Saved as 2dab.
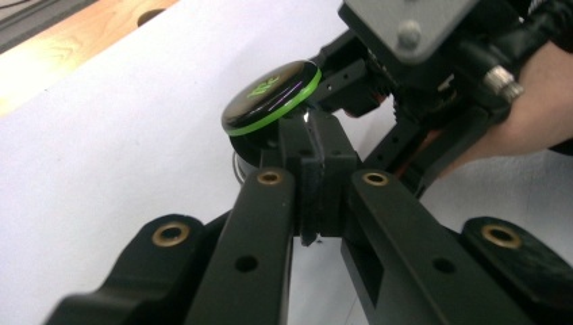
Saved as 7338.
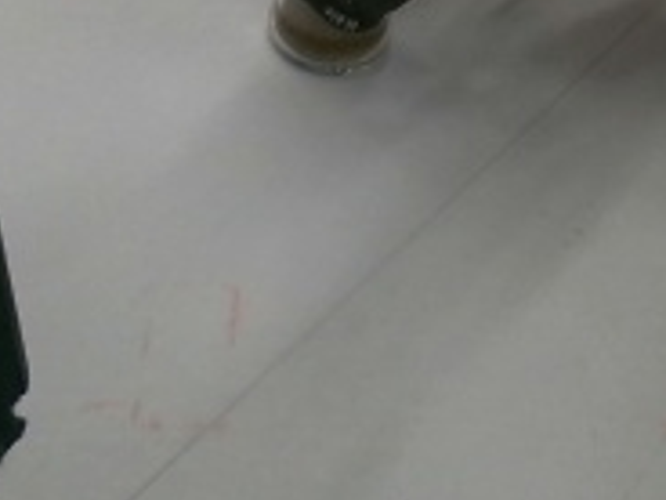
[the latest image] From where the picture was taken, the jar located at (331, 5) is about 25 centimeters away.
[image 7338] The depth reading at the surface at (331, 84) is 27 centimeters.
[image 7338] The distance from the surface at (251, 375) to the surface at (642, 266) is 12 centimeters.
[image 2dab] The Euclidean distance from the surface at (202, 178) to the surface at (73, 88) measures 14 centimeters.
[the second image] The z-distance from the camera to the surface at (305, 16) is 25 centimeters.
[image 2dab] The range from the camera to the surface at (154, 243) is 6 centimeters.
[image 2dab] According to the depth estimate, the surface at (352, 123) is 26 centimeters from the camera.
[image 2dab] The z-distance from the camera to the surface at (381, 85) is 15 centimeters.
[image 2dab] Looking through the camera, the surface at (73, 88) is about 25 centimeters away.
